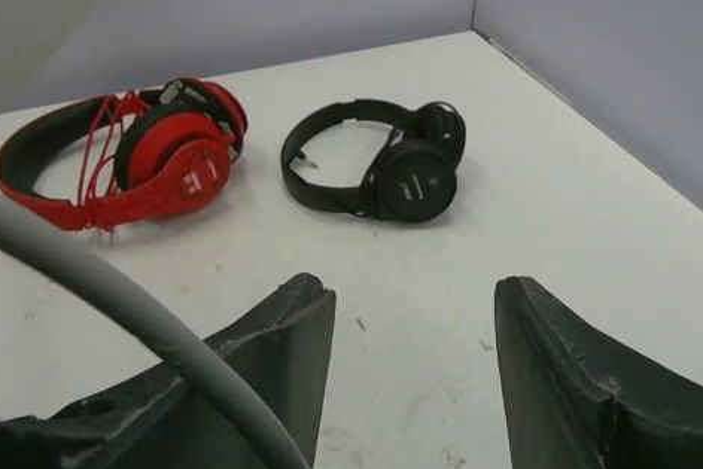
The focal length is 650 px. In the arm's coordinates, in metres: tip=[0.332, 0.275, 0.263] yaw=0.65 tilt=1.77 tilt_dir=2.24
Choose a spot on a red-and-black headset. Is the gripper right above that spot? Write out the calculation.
Red-and-black headset: at (177, 149)
Where the gripper would land: below the image
Error right in the image: about -0.171 m
Error up in the image: about 0.316 m
Image right, in the arm's axes = (cos(yaw), sin(yaw)) = (cos(0.65), sin(0.65)) = (0.796, 0.605)
Image up, in the arm's axes = (-sin(yaw), cos(yaw)) = (-0.605, 0.796)
Move = error right * image right + error up * image up = -0.171 * (0.796, 0.605) + 0.316 * (-0.605, 0.796) = (-0.327, 0.148) m
Target = tip + move = (0.332, 0.275) + (-0.327, 0.148) = (0.005, 0.423) m
Length of the move = sqrt((-0.327)^2 + 0.148^2) = 0.359 m
Lined up (within 0.02 m)? 0.359 >= 0.02, so no
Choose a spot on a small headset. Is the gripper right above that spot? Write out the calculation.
Small headset: at (405, 189)
Where the gripper would land: below the image
Error right in the image: about 0.009 m
Error up in the image: about 0.327 m
Image right, in the arm's axes = (cos(yaw), sin(yaw)) = (cos(0.65), sin(0.65)) = (0.796, 0.605)
Image up, in the arm's axes = (-sin(yaw), cos(yaw)) = (-0.605, 0.796)
Move = error right * image right + error up * image up = 0.009 * (0.796, 0.605) + 0.327 * (-0.605, 0.796) = (-0.191, 0.266) m
Target = tip + move = (0.332, 0.275) + (-0.191, 0.266) = (0.141, 0.541) m
Length of the move = sqrt((-0.191)^2 + 0.266^2) = 0.327 m
Lined up (within 0.02 m)? 0.327 >= 0.02, so no
